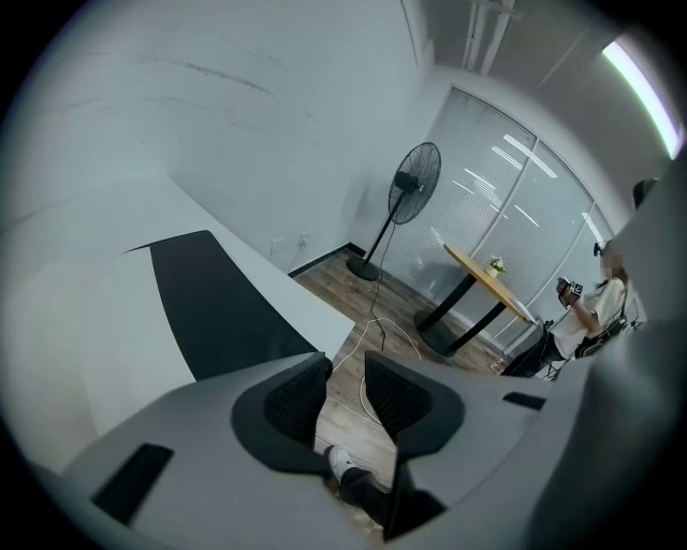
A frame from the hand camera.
<question>How far off is the point at (446,242) from whoever took this picture (m)? Round it. Tell me briefly.</question>
<answer>About 1.7 meters from the camera.</answer>
<question>How much further from the camera does the point at (329,269) appear to be than the point at (249,244) (m)? Round it. Tell me briefly.</question>
<answer>0.9 meters, approximately.</answer>
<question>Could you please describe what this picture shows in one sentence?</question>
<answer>A fisheye view past a gripper's grey and black jaws shows a room with a white table, a black pedestal fan, a small wooden-topped table with flowers on it, and a seated person near a glass partition.</answer>
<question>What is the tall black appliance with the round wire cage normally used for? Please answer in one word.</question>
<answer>Cooling</answer>
